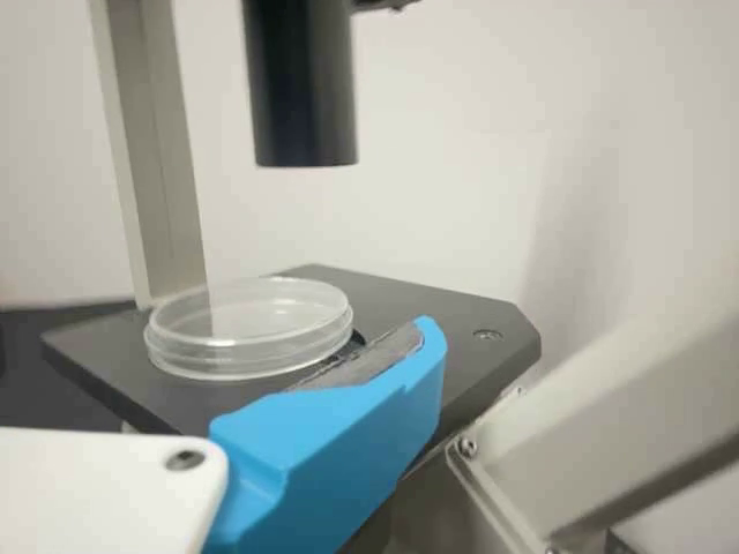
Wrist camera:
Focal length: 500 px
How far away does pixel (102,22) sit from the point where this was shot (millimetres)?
It's about 274 millimetres away.

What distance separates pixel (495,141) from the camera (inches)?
Estimated at 19.2 inches.

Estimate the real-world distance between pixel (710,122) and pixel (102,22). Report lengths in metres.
roughly 0.422 metres

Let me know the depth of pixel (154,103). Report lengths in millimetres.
302 millimetres from the camera.

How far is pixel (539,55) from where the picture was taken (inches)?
Looks like 17.6 inches.

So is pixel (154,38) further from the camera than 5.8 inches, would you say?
yes

